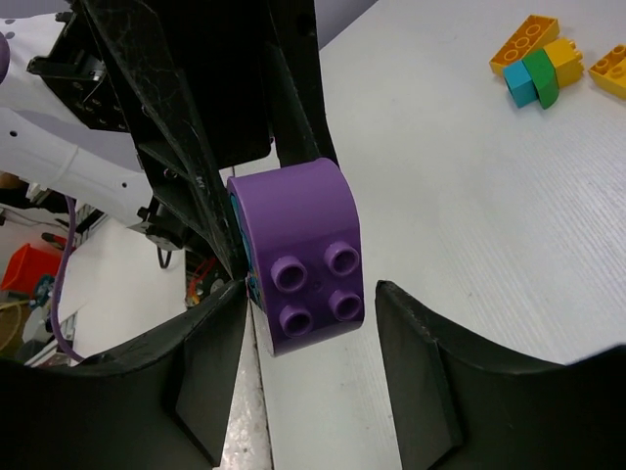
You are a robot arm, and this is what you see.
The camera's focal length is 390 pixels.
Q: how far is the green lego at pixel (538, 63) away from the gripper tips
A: 361 mm
